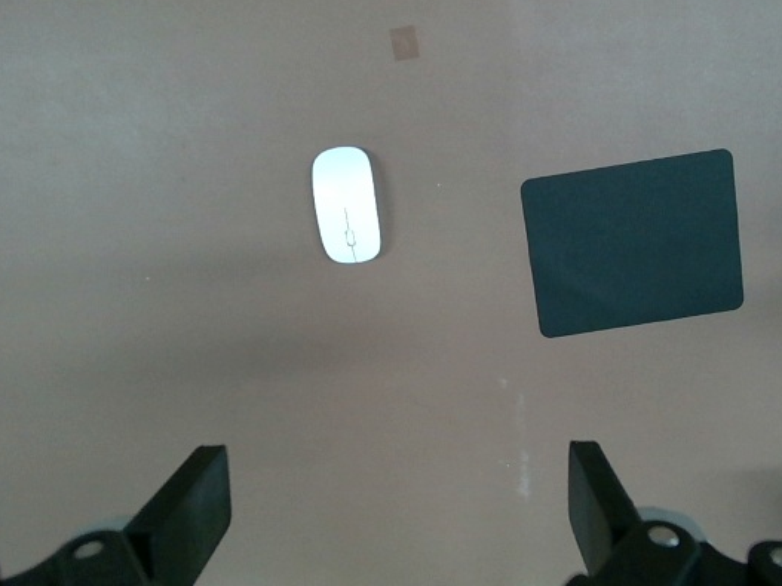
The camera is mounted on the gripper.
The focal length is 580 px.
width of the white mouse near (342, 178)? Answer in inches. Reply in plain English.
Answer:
The breadth of the white mouse near (342, 178) is about 2.3 inches.
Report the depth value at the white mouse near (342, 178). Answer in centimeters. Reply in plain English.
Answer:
The depth of the white mouse near (342, 178) is 55.8 centimeters.
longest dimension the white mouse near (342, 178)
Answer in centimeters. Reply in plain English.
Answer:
Measured end to end, the white mouse near (342, 178) is approximately 11.5 centimeters.
